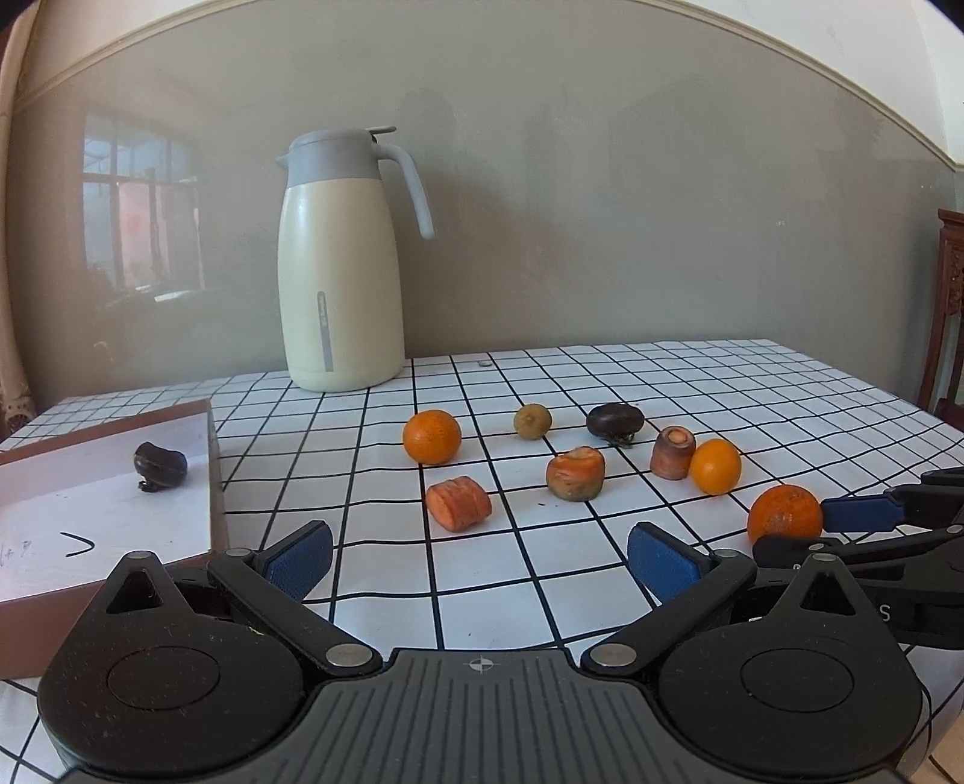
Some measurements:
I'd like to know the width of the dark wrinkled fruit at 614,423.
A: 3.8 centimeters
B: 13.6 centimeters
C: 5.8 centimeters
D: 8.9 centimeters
A
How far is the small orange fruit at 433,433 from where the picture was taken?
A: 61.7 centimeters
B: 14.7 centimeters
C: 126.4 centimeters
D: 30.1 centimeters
D
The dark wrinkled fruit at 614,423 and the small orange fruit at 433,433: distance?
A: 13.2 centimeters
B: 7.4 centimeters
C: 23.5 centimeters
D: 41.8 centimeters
A
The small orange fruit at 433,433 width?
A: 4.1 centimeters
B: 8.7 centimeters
A
